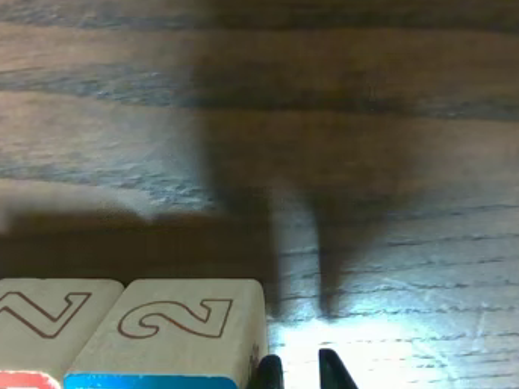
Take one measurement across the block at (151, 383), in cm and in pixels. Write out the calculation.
Physical size ≈ 3.0 cm
Edge pixels: (65, 383), (244, 383)
Apparent size = 244 − 65 = 179 px
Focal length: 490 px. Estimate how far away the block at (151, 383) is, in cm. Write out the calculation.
Depth = focal length × physical size ÷ apparent size = 490 × 3.0 ÷ 179 = 8.2 cm
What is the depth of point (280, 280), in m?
0.10
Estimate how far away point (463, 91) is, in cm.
8.6
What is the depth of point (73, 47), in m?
0.09
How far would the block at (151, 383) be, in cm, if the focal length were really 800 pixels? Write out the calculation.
Depth = focal length × physical size ÷ apparent size = 800 × 3.0 ÷ 179 = 13.4 cm
